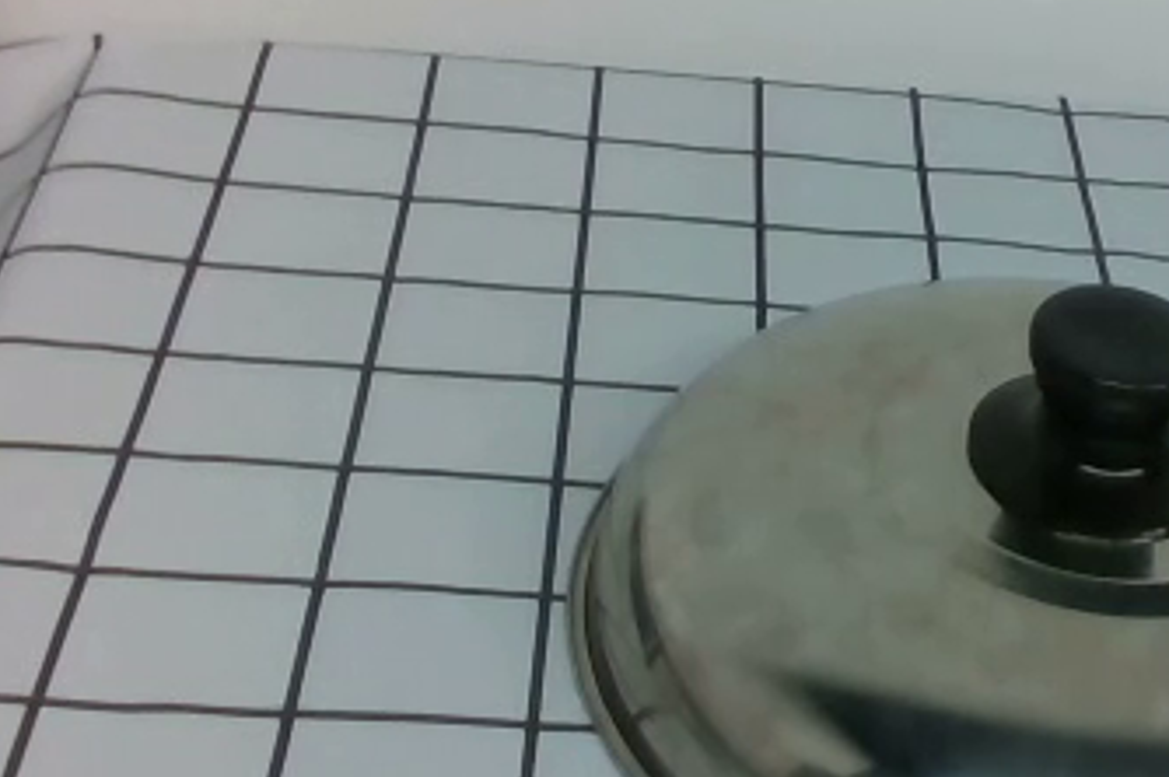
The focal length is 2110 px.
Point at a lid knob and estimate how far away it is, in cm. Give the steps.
Pixel: (1090, 449)
Opposite edges: (1097, 285), (1097, 537)
Size in the image = 537 - 285 = 252 px
Physical size ≈ 5.7 cm
Distance from the camera = focal length * physical size / size in the image = 2110 * 5.7 / 252 = 47.7 cm
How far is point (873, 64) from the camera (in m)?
0.704
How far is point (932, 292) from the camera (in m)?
0.544
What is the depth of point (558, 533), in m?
0.506
